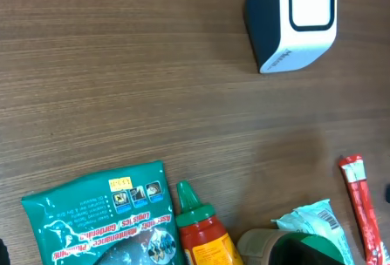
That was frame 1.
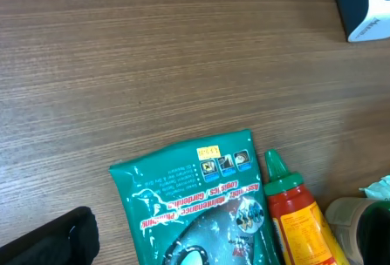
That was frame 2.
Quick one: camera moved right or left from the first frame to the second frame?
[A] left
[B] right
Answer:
A
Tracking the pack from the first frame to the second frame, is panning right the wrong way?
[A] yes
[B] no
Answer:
B
